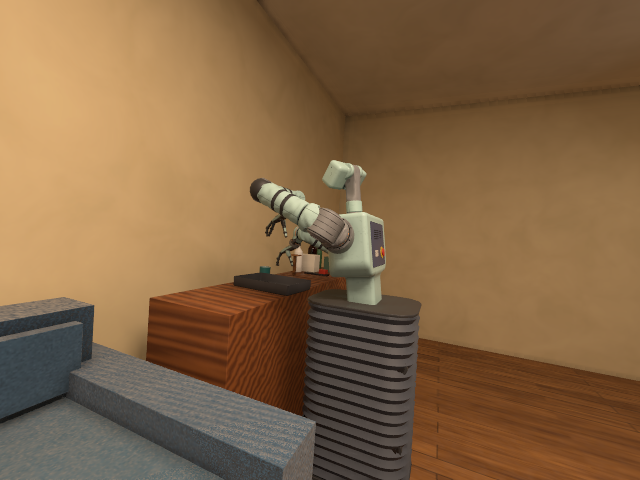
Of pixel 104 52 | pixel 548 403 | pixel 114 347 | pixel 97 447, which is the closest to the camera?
pixel 97 447

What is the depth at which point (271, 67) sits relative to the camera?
2.156 meters

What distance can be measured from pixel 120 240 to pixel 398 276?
291.1 cm

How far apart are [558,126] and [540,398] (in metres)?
2.557

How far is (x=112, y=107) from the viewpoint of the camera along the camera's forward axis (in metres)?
1.166

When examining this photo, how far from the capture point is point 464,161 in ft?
10.429

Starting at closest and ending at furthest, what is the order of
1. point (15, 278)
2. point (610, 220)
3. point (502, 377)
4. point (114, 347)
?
point (15, 278) < point (114, 347) < point (502, 377) < point (610, 220)

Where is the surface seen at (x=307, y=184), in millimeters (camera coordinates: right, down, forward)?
(-126, -561, 2857)

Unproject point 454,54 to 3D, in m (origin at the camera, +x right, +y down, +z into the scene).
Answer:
(1.124, -1.550, 2.361)

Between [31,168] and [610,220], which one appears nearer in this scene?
[31,168]

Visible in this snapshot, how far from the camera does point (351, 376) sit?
3.229 ft

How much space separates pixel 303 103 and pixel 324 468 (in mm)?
2678

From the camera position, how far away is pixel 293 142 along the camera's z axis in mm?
2540

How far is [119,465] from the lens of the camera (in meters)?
0.628

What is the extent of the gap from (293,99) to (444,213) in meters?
2.059

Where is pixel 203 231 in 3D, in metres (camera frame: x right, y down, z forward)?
(-0.683, -0.050, 1.657)

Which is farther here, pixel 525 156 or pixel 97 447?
pixel 525 156

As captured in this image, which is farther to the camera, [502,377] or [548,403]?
[502,377]

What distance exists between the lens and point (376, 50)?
2378mm

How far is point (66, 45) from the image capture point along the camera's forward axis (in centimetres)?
101.4

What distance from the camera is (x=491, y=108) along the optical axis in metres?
3.079

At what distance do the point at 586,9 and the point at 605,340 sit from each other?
2.781 m

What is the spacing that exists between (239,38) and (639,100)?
3.561m
